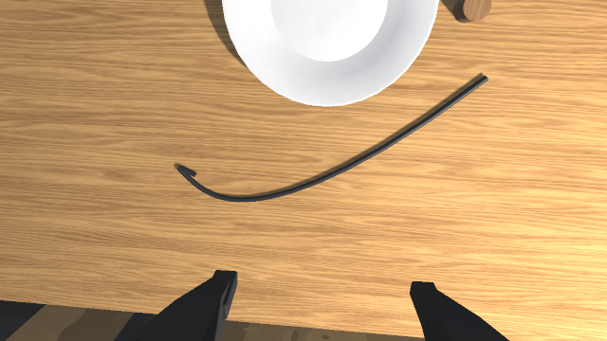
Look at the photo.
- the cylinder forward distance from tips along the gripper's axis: 0.23 metres
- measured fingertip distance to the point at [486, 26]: 0.32 metres
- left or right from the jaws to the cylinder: Right
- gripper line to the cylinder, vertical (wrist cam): 0.12 metres up
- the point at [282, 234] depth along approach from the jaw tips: 0.26 metres
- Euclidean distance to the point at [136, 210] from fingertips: 0.37 metres
